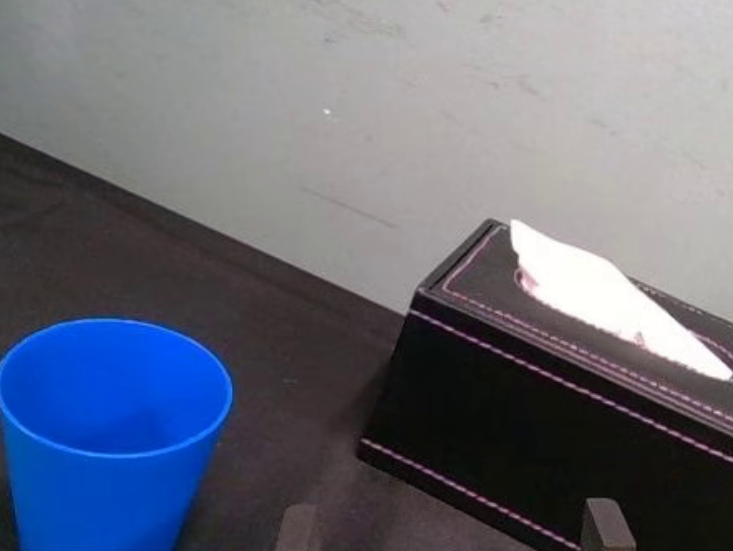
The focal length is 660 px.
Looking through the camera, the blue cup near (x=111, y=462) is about 17 centimetres away.
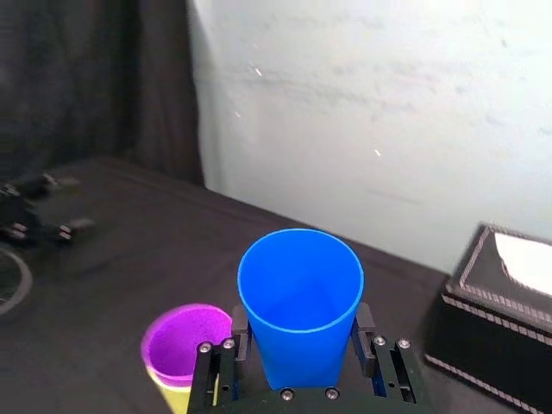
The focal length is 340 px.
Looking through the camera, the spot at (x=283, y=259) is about 18 centimetres away.
